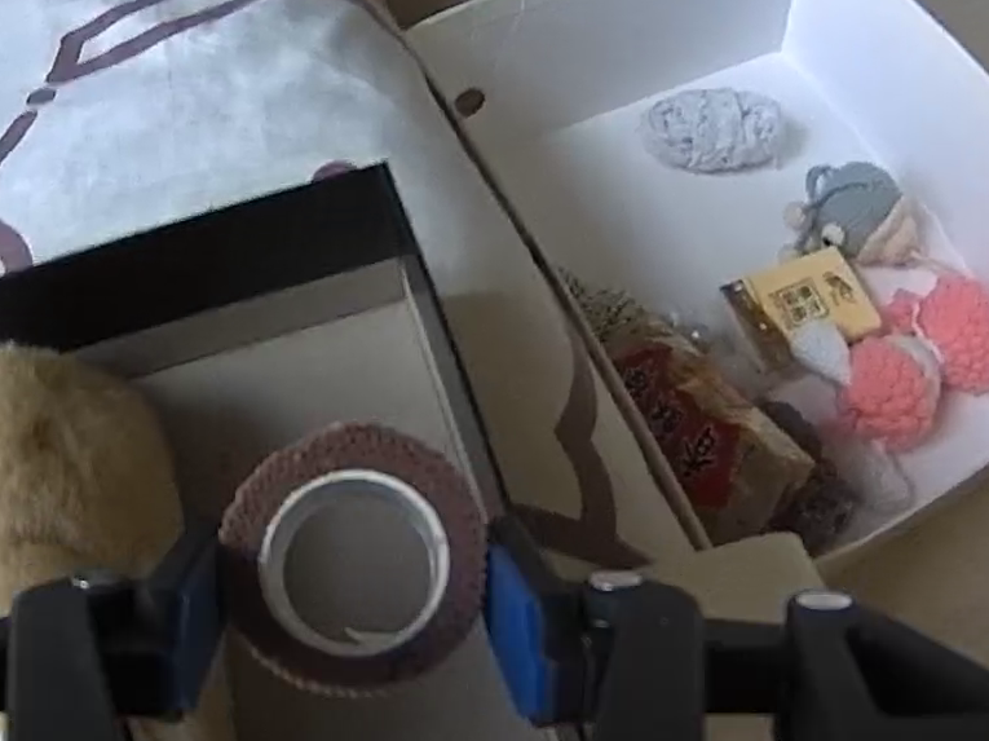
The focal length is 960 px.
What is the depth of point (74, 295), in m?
0.28
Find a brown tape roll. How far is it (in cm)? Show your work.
Pixel: (353, 459)
Edges: (345, 424), (365, 693)
Size in the image = sqrt((365 - 345)^2 + (693 - 424)^2) = 270 px
Actual size: about 3.8 cm
Distance from the camera = focal length * actual size / size in the image = 960 * 3.8 / 270 = 13.5 cm
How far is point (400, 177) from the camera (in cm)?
35.6
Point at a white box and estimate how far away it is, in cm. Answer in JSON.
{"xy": [769, 4], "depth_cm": 53.2}
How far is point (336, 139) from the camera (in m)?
0.36
